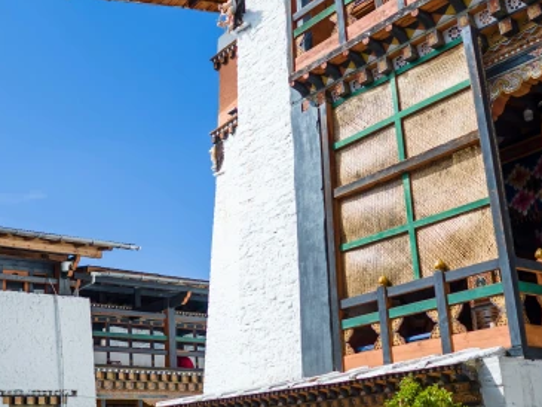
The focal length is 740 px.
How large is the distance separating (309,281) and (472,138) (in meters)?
2.61

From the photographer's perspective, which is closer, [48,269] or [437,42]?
[437,42]

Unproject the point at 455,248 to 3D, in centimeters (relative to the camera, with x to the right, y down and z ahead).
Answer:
(184, 46, 767)

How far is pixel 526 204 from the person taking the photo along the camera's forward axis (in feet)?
34.0

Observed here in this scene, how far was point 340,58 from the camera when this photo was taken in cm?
914

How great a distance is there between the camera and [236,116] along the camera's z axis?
1184cm

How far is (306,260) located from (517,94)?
305 cm

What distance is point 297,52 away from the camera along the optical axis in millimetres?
10019

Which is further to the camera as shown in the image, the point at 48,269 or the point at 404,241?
the point at 48,269

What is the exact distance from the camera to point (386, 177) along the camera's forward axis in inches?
335

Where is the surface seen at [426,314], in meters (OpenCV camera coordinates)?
(1.60, 1.15, 7.85)

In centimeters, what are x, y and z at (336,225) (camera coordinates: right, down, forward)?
(77, 26, 901)

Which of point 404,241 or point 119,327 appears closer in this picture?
point 404,241

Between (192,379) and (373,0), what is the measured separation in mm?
12318

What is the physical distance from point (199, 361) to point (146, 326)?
1864 mm

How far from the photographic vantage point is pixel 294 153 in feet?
32.6

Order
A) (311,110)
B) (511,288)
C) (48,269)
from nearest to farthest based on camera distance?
1. (511,288)
2. (311,110)
3. (48,269)

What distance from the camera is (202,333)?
815 inches

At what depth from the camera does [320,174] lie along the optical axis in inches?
366

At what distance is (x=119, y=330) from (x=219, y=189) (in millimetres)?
8089

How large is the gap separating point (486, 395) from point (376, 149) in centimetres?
331

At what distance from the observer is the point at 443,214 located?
7836 mm

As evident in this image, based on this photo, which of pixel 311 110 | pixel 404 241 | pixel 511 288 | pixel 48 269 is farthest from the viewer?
pixel 48 269
